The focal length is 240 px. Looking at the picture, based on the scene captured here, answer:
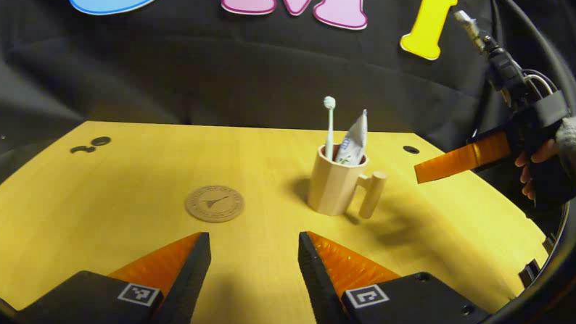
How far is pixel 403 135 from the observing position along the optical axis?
72.3 cm

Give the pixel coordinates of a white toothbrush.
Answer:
(330, 122)

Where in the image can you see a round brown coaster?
(215,204)

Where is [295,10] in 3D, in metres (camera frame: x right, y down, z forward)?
(0.029, -0.373, 0.409)

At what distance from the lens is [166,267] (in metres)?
0.100

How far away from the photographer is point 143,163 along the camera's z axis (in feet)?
1.247

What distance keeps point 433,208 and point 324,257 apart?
36.2 cm

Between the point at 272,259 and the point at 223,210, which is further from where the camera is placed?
the point at 223,210

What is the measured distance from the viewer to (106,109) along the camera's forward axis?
1.535 ft

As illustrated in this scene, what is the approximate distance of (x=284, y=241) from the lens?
0.286 metres

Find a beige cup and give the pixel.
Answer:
(334, 186)

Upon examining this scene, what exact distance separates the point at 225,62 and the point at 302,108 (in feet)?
0.777

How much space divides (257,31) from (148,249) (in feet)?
1.652

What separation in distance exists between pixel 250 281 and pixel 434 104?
773 mm

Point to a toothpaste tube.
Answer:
(355, 140)

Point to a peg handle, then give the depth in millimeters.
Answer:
(373, 195), 291 millimeters

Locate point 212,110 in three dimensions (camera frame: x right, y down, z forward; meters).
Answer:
(-0.189, -0.146, 0.550)

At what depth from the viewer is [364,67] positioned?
54.1 cm

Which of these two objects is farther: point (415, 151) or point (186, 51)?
point (415, 151)

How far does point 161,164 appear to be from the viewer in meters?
0.391

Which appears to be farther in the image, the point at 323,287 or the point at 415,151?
the point at 415,151

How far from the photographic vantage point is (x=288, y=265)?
0.822ft
